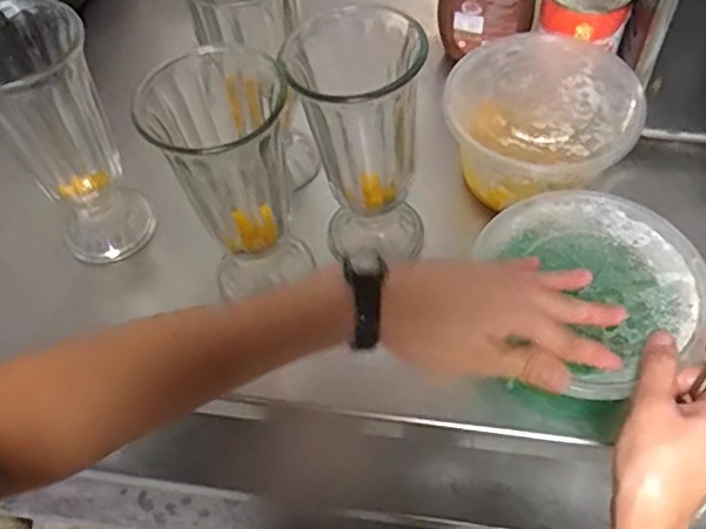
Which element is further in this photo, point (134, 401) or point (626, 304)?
point (626, 304)

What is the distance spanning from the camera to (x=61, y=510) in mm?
1193

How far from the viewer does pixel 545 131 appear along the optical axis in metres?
0.502

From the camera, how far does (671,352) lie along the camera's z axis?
0.383 m

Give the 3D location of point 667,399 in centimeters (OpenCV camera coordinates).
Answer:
(16.7, 7.2, 36.0)

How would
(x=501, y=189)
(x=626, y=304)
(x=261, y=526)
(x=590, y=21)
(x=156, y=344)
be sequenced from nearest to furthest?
(x=156, y=344)
(x=626, y=304)
(x=501, y=189)
(x=590, y=21)
(x=261, y=526)

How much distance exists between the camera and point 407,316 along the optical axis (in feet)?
1.155

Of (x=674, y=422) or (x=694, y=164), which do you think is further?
(x=694, y=164)

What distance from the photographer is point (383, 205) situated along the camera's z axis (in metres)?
0.494

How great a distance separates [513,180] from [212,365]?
10.76 inches

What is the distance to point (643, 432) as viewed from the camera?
356 mm

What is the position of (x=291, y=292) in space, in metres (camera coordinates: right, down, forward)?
(-0.030, 0.014, 0.349)

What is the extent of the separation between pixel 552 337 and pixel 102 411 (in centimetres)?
23.4

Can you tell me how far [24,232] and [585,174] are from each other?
16.93 inches

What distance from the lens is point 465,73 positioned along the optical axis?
1.804 ft

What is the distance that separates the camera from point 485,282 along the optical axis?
364 millimetres

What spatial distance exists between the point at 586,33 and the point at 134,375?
0.449 metres

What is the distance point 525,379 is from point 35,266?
0.401 m

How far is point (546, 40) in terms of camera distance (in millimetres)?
552

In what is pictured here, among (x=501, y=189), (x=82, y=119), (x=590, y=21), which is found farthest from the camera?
(x=590, y=21)

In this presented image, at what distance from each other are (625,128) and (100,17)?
0.610 meters

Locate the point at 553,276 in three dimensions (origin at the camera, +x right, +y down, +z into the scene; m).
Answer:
(0.124, 0.007, 0.423)
